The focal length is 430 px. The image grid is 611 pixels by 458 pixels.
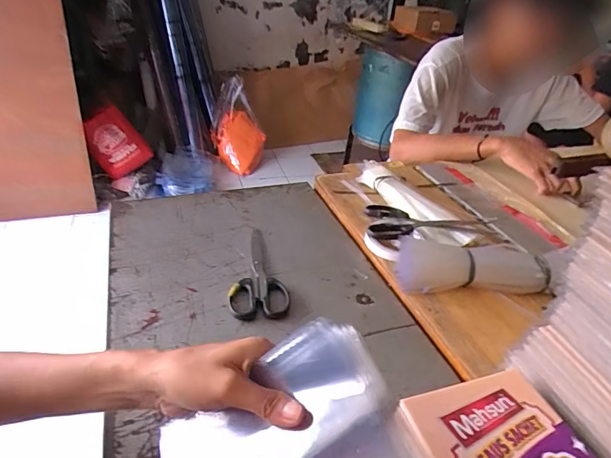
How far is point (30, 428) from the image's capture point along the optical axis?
3.729 feet

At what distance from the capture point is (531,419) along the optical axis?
366 mm

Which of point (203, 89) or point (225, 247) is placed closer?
point (225, 247)

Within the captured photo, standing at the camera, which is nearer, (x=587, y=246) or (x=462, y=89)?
(x=587, y=246)

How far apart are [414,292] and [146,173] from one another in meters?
2.191

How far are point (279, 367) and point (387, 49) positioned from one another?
212.5 centimetres

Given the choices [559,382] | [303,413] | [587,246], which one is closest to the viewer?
[303,413]

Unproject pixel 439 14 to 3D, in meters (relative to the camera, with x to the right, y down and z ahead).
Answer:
(0.636, -1.022, 2.051)

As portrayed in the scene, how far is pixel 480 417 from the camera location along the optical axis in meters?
0.365

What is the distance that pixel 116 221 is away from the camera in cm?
68.5

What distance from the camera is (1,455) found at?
3.624ft

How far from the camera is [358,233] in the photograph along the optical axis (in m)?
0.671

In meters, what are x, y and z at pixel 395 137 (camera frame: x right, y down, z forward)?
(0.210, -0.213, 1.004)

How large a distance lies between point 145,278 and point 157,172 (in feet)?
6.953

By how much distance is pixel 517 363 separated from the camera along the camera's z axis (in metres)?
0.424

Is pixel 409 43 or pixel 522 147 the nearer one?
pixel 522 147

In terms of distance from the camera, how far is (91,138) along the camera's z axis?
2.239 metres

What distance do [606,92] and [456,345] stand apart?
65.72 inches

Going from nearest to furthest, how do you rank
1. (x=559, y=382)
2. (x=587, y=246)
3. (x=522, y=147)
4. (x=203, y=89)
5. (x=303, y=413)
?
(x=303, y=413), (x=587, y=246), (x=559, y=382), (x=522, y=147), (x=203, y=89)

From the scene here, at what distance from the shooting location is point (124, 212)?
71.3cm

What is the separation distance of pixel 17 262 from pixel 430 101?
2042 mm

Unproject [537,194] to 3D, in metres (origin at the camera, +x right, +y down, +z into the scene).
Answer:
(0.438, -0.065, 0.814)

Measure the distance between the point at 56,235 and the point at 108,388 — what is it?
2.149 m
